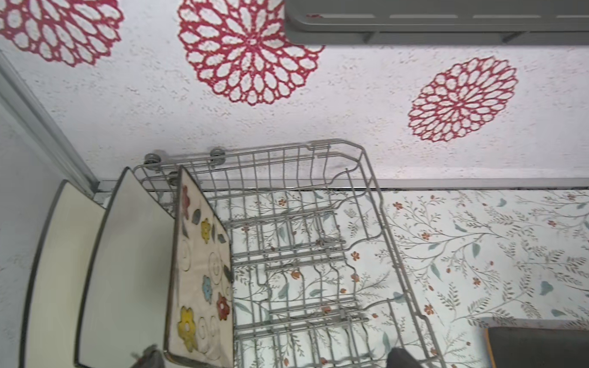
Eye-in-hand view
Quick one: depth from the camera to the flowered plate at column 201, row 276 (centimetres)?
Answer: Roughly 37.4 centimetres.
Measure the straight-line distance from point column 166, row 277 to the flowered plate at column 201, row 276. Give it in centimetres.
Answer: Roughly 6.2 centimetres.
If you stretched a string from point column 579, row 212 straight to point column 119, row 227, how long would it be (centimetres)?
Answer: Roughly 83.9 centimetres.
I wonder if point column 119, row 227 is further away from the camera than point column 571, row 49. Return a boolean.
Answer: False
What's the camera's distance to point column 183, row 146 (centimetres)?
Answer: Roughly 56.5 centimetres.
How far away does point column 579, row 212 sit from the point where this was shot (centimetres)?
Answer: Roughly 61.9 centimetres.
